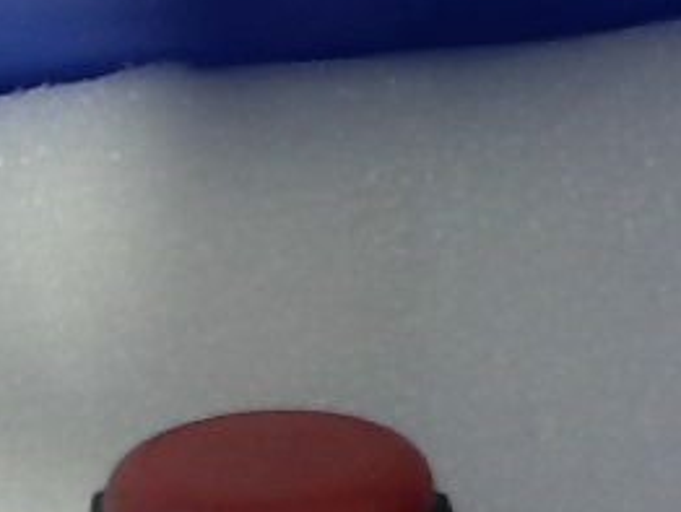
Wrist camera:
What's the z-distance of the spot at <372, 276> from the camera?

0.17 m

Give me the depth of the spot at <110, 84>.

0.16 m

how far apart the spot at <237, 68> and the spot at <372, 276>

0.03 m

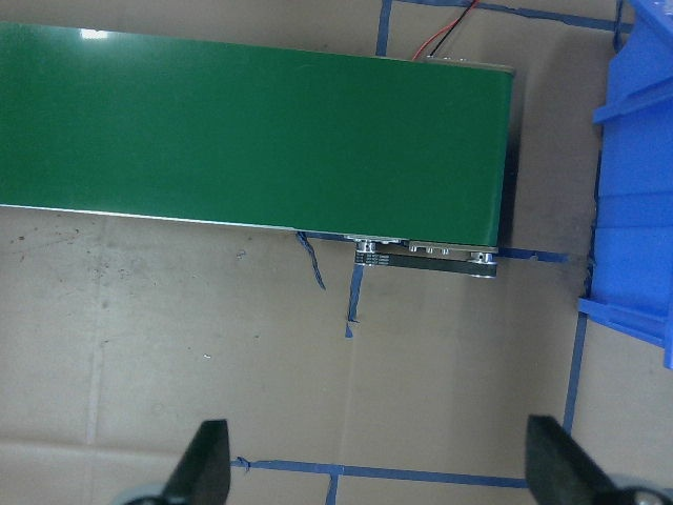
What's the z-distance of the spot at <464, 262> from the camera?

0.43 m

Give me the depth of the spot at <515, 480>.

0.51 m

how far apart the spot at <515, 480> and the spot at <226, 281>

0.36 m

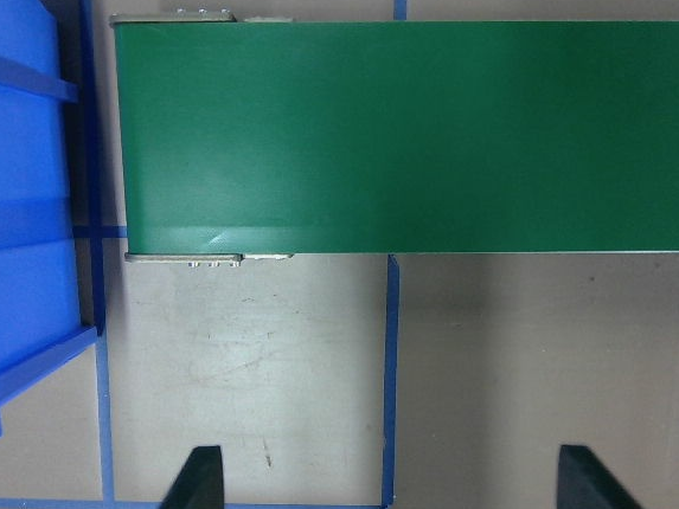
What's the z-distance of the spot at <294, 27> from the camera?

0.36 m

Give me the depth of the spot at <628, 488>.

0.46 m

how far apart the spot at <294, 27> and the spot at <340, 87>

0.05 m

